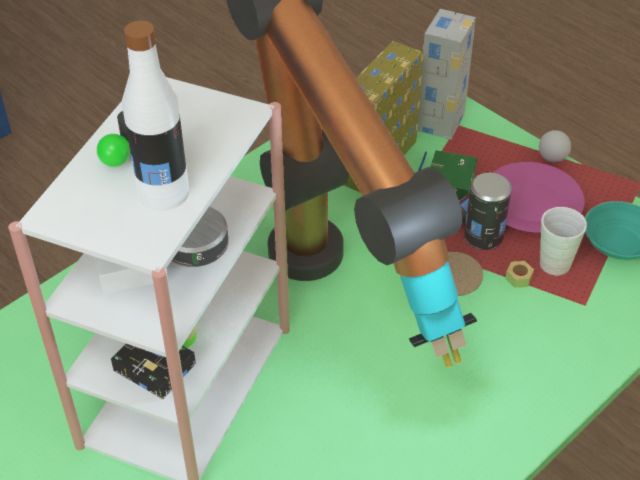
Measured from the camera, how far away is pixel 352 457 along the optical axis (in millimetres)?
1565

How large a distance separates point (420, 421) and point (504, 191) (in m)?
0.403

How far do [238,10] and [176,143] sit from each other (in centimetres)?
38.8

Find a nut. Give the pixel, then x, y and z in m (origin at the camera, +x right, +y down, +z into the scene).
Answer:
[521,269], at (0.328, 0.048, 1.796)

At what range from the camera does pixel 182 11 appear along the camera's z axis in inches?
153.09

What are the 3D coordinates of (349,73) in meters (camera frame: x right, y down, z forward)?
(0.039, -0.222, 1.469)

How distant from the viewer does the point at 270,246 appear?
180.1cm

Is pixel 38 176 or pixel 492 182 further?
pixel 38 176

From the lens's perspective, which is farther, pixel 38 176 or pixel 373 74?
pixel 38 176

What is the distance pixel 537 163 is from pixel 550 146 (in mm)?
38

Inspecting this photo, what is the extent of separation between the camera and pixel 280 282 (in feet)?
5.356

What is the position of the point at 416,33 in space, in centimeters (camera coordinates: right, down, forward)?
(33.1, -70.9, 379.0)

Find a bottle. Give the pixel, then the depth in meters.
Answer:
[153,124], 1.178 meters

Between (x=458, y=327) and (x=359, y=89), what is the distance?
342mm

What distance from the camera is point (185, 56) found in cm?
370.9

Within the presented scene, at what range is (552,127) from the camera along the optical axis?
11.308 ft

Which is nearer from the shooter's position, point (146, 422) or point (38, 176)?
point (146, 422)

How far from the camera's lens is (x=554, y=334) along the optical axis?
171.6 cm

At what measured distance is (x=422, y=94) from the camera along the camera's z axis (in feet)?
6.510
